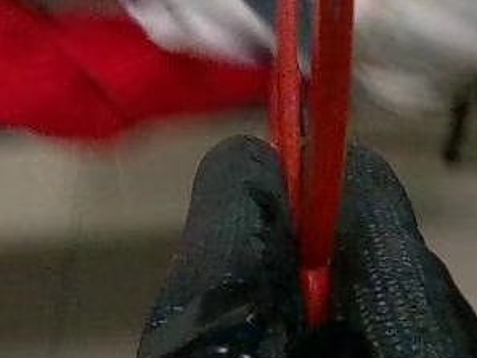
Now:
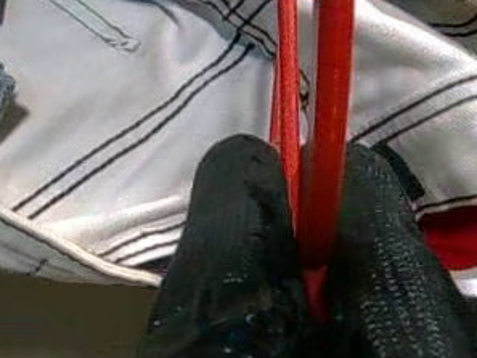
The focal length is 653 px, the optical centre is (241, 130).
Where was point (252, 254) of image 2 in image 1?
on the gripper
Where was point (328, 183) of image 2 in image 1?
on the gripper
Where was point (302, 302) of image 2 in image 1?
on the gripper
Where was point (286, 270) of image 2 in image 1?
on the gripper
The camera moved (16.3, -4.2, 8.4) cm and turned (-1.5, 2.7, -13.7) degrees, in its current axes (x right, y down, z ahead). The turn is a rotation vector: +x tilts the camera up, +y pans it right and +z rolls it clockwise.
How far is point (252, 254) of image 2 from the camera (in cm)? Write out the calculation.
In image 1: it moves with the camera, so can't triangulate
Depth ≈ 6.2 cm
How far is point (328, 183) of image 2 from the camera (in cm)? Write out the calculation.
In image 1: it moves with the camera, so can't triangulate
Depth ≈ 6.6 cm
